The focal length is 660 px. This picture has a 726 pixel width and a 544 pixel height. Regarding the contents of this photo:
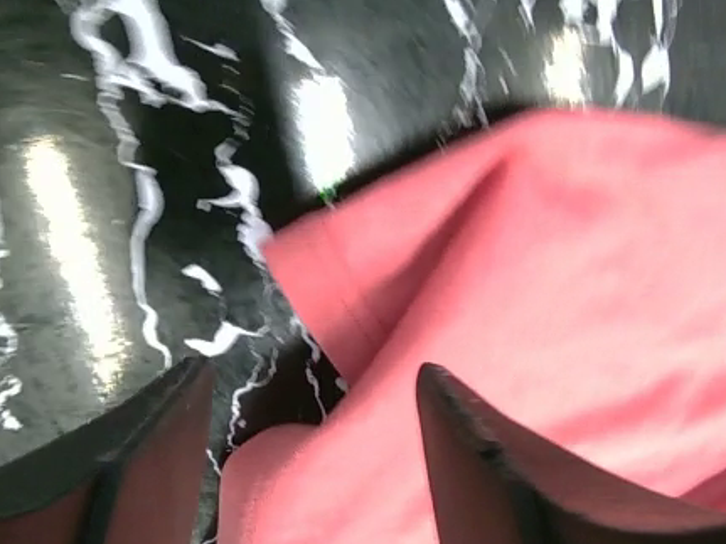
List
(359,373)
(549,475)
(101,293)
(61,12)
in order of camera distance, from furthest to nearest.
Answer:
(359,373), (101,293), (61,12), (549,475)

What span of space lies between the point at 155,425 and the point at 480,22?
0.455ft

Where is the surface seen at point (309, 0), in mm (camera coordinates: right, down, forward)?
(-14, -69, 168)

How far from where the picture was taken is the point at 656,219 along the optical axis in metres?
0.208

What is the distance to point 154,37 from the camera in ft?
0.532

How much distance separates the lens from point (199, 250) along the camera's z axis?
0.185 m

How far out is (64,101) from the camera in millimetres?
162

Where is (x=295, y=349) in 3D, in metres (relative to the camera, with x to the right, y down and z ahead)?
(-0.021, 0.024, 0.203)

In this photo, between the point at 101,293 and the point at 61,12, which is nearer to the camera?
the point at 61,12

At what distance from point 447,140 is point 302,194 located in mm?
44

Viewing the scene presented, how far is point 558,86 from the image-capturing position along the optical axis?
19.3 cm

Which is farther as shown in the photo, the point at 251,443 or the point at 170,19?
the point at 251,443

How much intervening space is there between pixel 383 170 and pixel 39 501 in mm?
141

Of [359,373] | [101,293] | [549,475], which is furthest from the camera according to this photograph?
[359,373]

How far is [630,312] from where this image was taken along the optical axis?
219mm

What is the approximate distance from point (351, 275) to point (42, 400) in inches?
3.91

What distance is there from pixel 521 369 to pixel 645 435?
63mm

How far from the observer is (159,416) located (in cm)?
10.1

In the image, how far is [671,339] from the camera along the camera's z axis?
0.227m

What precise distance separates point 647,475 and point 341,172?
16.4 cm

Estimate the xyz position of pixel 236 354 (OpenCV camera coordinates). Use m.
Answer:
(-0.039, 0.025, 0.199)

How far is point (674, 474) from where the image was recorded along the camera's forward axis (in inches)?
9.81

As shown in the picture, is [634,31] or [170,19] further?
[634,31]
